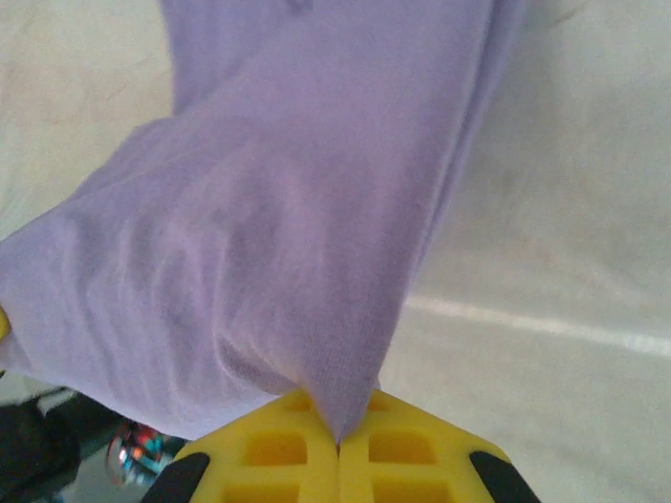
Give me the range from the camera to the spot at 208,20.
0.246 meters.

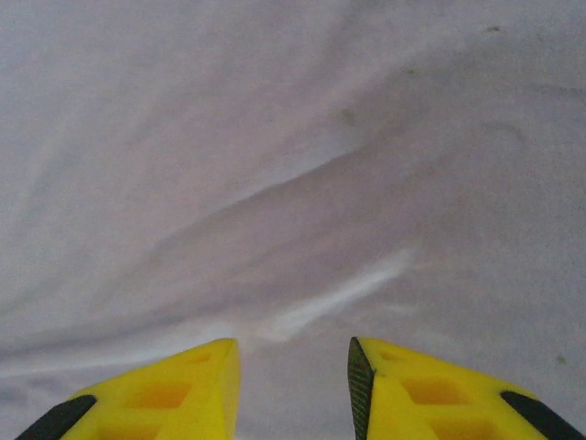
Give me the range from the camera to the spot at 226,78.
0.130 meters.

